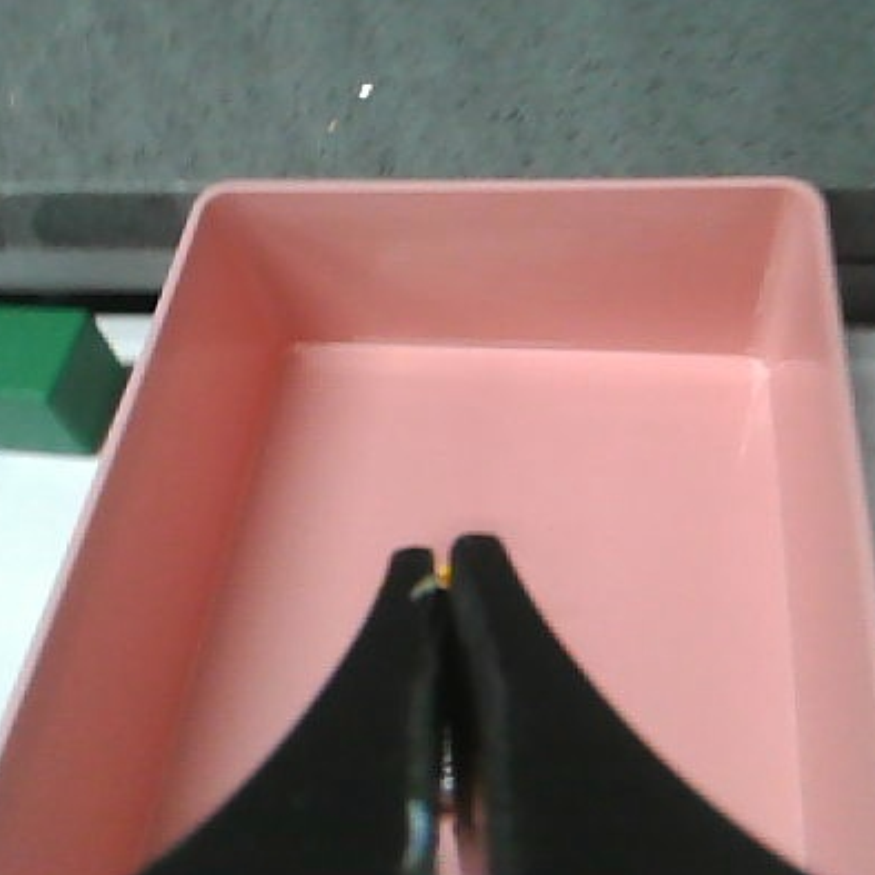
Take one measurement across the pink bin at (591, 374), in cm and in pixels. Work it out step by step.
Real size ≈ 23.4 cm
Edges: (81, 532), (869, 532)
Size in the image = 869 − 81 = 788 px
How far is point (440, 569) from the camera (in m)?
0.11
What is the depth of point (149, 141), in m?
0.46
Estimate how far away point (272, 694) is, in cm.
39.0
